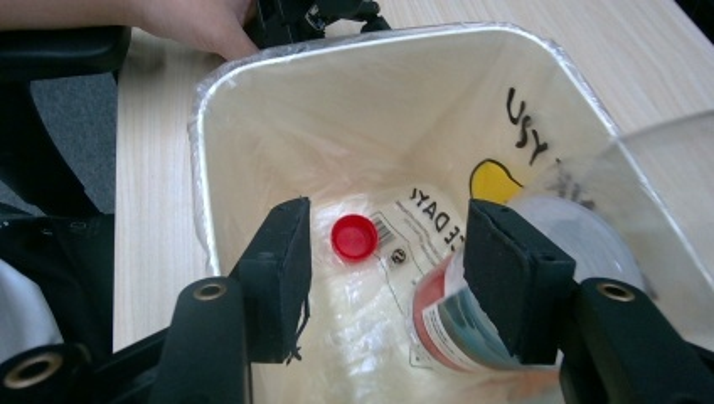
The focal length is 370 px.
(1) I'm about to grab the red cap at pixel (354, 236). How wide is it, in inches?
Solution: Somewhere near 1.3 inches.
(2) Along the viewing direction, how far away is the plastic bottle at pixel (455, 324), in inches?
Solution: Maybe 6.1 inches.
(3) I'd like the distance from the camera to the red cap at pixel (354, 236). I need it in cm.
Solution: Roughly 25.8 centimeters from the viewpoint.
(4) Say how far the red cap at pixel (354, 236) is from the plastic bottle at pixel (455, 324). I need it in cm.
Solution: Approximately 11.6 centimeters.
